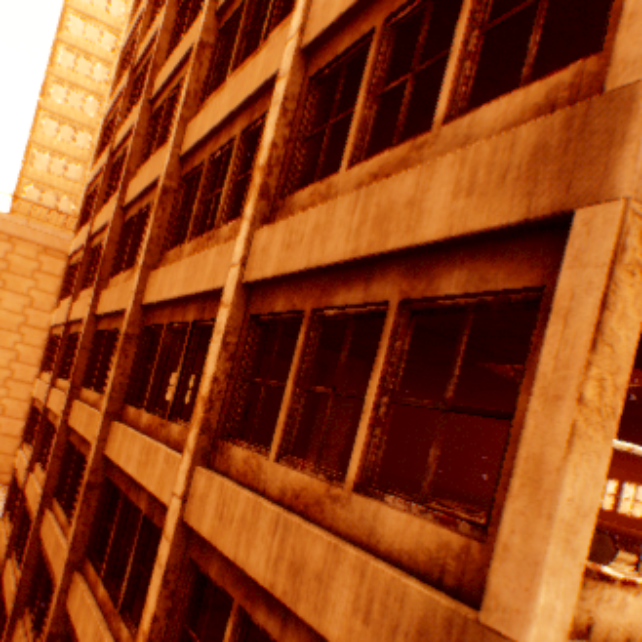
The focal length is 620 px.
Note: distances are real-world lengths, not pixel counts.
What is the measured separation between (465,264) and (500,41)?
4.40m

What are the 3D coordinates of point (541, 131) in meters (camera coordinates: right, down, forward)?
(1.30, -1.12, 4.24)

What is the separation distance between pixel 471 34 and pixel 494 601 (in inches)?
172

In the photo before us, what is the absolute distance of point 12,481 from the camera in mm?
23755

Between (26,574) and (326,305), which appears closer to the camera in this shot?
(326,305)

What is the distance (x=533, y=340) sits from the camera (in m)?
3.92

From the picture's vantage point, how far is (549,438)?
3.45 m

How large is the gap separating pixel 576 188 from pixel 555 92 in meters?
0.92

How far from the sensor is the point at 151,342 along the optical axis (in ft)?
39.8

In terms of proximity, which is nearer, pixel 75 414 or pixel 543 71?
pixel 543 71

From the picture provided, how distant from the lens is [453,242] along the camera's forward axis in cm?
473

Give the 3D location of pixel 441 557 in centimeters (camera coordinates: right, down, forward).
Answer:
(74, 150, 394)

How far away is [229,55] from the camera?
12130 millimetres

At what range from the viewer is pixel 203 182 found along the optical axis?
11.1m

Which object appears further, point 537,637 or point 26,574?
point 26,574

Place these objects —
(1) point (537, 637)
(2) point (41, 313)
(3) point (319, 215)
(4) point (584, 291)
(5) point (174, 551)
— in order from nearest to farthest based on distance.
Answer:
(1) point (537, 637), (4) point (584, 291), (3) point (319, 215), (5) point (174, 551), (2) point (41, 313)

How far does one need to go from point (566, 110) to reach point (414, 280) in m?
1.50

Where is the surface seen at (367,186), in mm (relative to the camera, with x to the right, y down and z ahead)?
(380, -1208, 6123)

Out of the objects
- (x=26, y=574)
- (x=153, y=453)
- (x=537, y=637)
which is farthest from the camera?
(x=26, y=574)

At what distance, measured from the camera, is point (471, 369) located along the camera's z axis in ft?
40.0

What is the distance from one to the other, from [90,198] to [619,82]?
24.7m

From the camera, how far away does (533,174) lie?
13.7ft

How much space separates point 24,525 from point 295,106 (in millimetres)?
17528
